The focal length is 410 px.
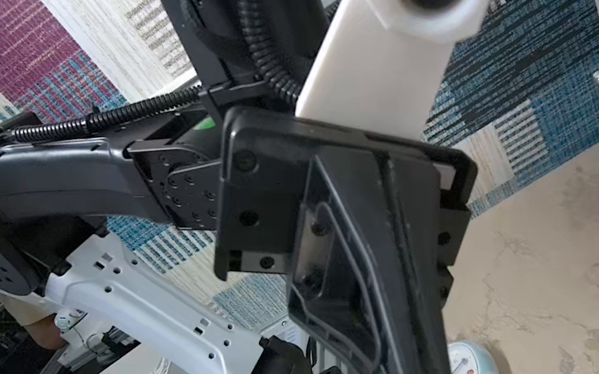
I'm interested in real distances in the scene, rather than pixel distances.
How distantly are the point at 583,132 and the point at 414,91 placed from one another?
0.67 metres

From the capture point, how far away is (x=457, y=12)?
0.422 feet

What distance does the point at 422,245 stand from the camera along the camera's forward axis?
0.409 feet

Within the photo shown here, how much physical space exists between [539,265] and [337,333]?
0.46 m

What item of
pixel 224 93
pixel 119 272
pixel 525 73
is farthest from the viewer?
pixel 525 73

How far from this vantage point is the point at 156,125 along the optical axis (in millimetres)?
304

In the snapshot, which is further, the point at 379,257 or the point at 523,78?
the point at 523,78

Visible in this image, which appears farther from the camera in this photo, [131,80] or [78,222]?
[131,80]

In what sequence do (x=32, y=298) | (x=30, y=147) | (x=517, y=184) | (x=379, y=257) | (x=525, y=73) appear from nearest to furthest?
(x=379, y=257)
(x=30, y=147)
(x=32, y=298)
(x=525, y=73)
(x=517, y=184)

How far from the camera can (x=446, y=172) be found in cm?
17.5

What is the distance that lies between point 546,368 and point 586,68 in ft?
1.59

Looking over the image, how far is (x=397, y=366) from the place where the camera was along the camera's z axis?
99mm

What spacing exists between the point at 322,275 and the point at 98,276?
33.0 centimetres

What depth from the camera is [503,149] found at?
0.67 metres

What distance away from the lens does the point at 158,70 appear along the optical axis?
691 mm

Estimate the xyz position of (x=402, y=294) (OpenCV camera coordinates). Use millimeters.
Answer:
(29, 28, 111)

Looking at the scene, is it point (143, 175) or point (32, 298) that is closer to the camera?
point (143, 175)

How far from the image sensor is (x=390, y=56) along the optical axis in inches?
5.77

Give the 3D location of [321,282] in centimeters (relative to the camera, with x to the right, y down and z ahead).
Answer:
(0.9, 3.4, 15.5)

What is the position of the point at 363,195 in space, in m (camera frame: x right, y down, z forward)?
(0.022, 0.003, 0.135)

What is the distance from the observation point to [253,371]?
466 millimetres

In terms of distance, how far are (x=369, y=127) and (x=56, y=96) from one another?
2.223 feet

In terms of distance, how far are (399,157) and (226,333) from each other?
36.9 centimetres
